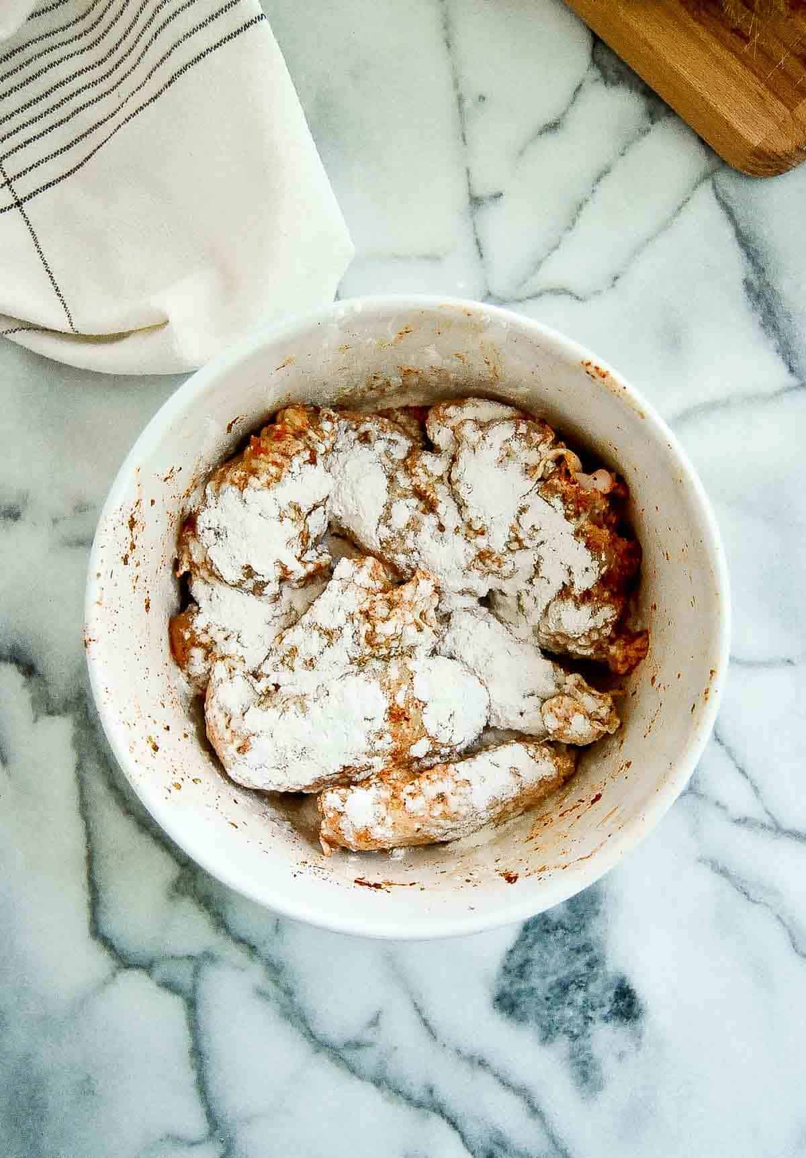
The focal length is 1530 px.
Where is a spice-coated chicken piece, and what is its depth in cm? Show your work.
Position in the image: (346, 689)
Endpoints: (214, 747), (444, 656)
Apparent span = √((444 − 214)² + (747 − 656)²) = 247 px
Real span ≈ 9.6 cm
Depth = focal length × real span ÷ apparent span = 1530 × 9.6 ÷ 247 = 59.5 cm
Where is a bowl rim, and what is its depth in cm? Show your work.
Position in the image: (502, 905)
Endpoints: (316, 313), (506, 924)
Apparent span = √((506 − 316)² + (924 − 313)²) = 640 px
Real span ≈ 23.2 cm
Depth = focal length × real span ÷ apparent span = 1530 × 23.2 ÷ 640 = 55.5 cm
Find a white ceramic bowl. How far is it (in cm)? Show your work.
Position in the image: (391, 376)
Endpoints: (252, 340), (563, 895)
Apparent span = √((563 − 252)² + (895 − 340)²) = 636 px
Real span ≈ 24.1 cm
Depth = focal length × real span ÷ apparent span = 1530 × 24.1 ÷ 636 = 58.0 cm
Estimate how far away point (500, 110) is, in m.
0.677
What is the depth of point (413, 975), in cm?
69.0
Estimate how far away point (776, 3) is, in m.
0.658
